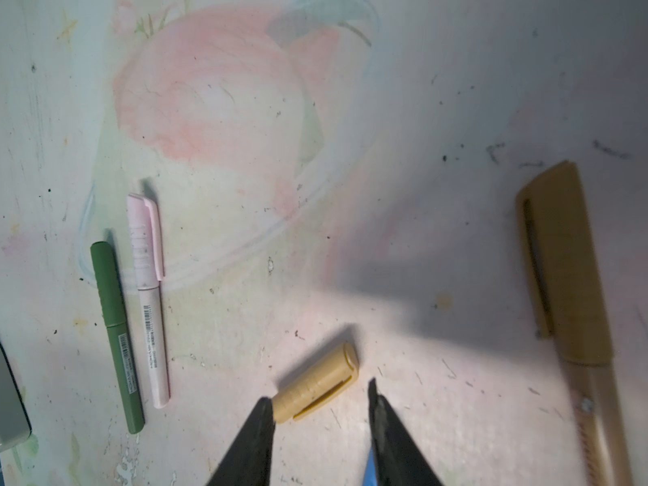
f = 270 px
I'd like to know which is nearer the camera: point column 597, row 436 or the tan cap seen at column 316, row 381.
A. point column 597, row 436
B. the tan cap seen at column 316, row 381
A.
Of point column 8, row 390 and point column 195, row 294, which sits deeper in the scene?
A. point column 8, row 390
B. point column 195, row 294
A.
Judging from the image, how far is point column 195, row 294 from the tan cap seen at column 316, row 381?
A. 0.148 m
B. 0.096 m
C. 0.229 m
B.
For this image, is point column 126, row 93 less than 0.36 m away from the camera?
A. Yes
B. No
A.
